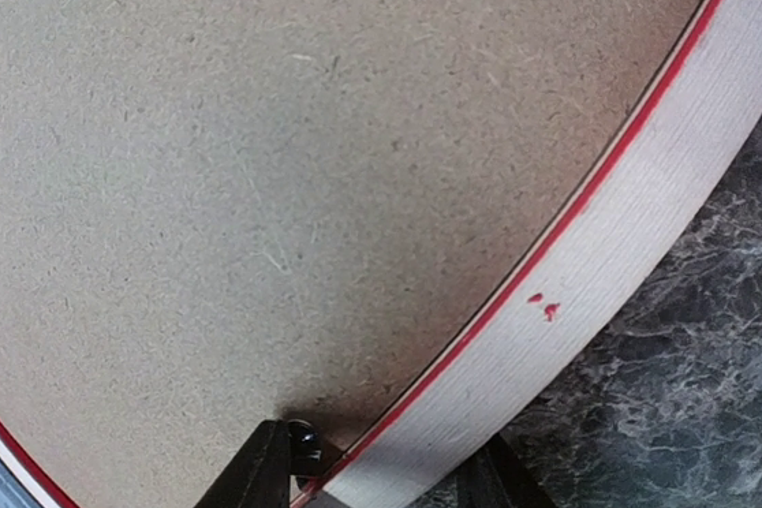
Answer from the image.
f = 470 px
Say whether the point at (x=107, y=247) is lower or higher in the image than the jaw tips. In the image, the point at (x=107, y=247) appears higher than the jaw tips.
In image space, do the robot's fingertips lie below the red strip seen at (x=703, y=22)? Yes.
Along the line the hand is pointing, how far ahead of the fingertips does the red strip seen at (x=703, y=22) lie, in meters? Roughly 0.005 meters ahead of the tips.
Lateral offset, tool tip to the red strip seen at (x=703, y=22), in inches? Roughly 2.1 inches right.
